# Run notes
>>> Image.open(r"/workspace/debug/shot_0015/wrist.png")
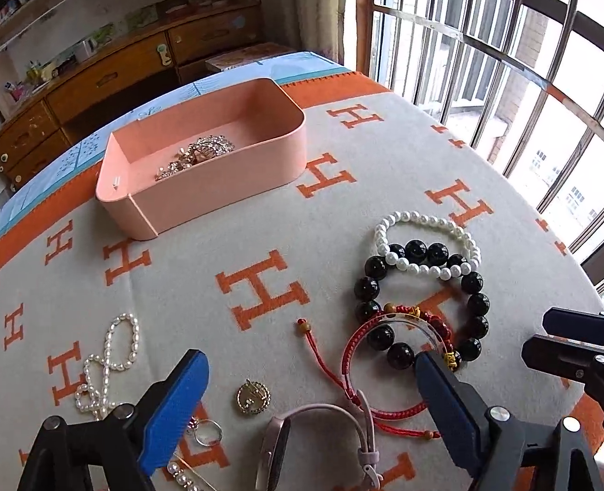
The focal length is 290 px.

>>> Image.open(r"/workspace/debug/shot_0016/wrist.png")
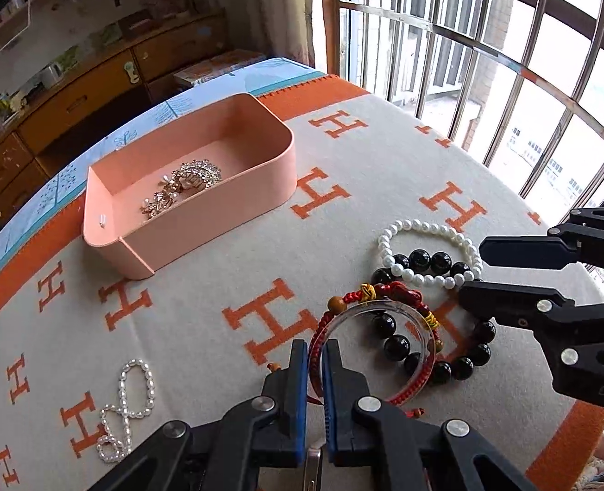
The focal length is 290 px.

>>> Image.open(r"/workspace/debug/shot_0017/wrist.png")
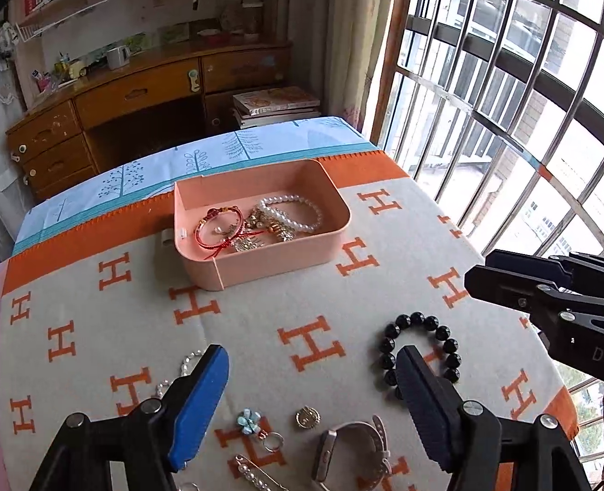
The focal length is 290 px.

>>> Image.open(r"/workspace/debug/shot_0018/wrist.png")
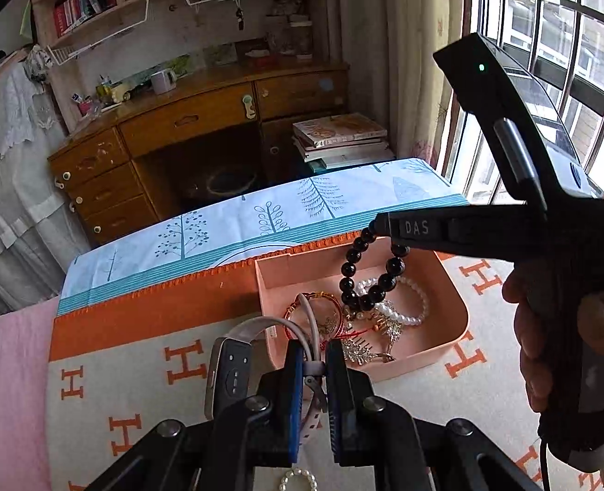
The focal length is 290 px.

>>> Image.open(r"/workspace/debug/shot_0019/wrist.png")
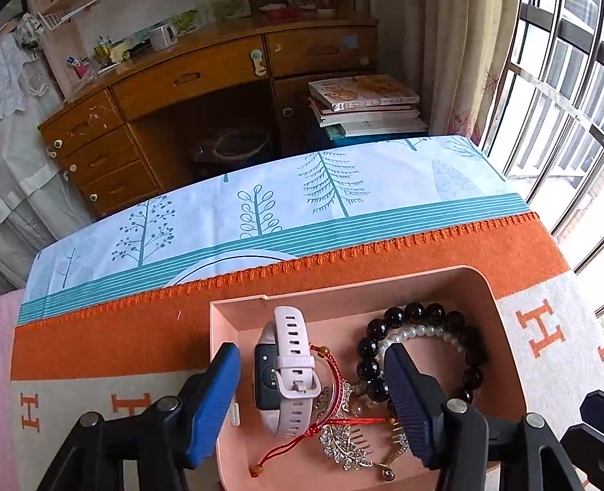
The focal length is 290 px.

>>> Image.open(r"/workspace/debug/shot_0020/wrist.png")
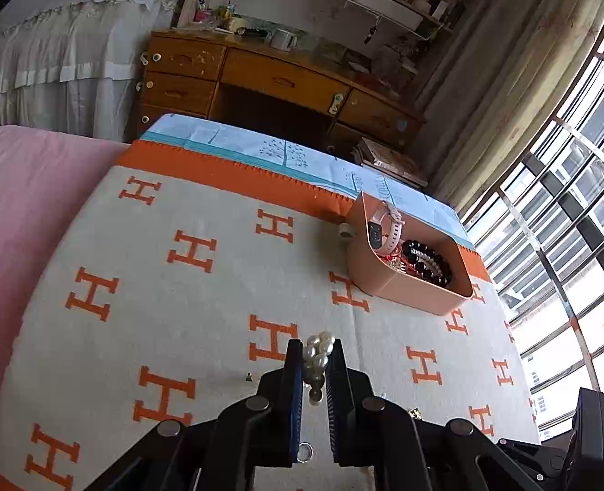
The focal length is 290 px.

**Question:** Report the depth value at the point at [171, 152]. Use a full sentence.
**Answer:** The estimated depth of the point at [171, 152] from the camera is 371 millimetres.

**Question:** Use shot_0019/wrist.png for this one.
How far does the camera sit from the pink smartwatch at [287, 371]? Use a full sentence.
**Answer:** The distance between the lens and the pink smartwatch at [287, 371] is 122 millimetres.

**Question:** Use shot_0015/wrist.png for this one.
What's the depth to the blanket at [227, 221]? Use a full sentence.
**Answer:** The camera is separated from the blanket at [227, 221] by 211 millimetres.

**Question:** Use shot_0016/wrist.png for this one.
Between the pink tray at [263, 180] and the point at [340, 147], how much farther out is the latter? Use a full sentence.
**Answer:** The additional distance from the camera to the point at [340, 147], beyond the pink tray at [263, 180], is 66 millimetres.

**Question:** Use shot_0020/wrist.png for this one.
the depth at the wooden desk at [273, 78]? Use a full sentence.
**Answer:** The camera sees the wooden desk at [273, 78] at a depth of 964 millimetres.

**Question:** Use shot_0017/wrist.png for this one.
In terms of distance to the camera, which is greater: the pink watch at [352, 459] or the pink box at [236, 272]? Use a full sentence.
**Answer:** When the pink watch at [352, 459] and the pink box at [236, 272] are compared by camera distance, the farther is the pink box.

